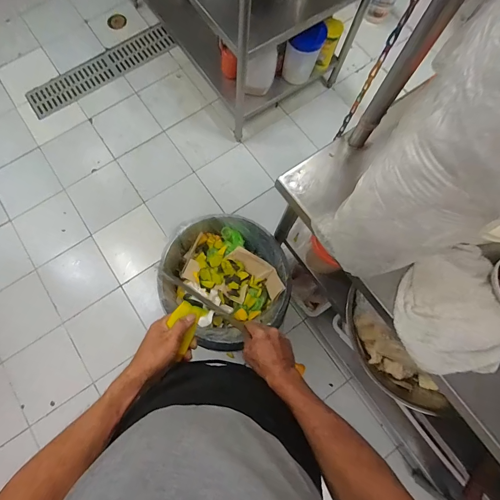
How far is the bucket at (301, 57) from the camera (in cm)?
131.2
